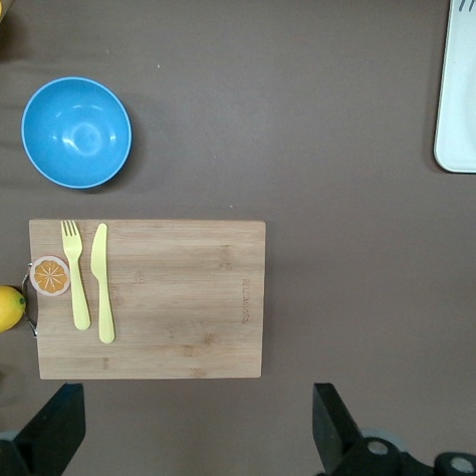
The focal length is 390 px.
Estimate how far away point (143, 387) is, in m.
0.595
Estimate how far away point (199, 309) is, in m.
0.567
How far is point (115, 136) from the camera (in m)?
0.521
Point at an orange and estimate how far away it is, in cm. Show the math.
Pixel: (50, 271)
Endpoints: (49, 256), (49, 295)
Size in pixels = 295 - 256 = 39 px
Physical size ~ 5.6 cm
Depth = focal length * physical size / size in pixels = 390 * 5.6 / 39 = 56.0 cm
